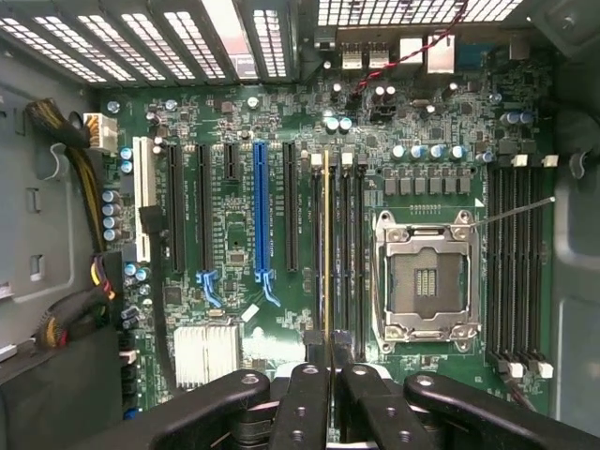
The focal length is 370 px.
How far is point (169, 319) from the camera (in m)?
0.270
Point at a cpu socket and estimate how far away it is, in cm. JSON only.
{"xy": [426, 272], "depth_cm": 26.2}
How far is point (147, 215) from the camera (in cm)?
24.4
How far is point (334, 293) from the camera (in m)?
0.265
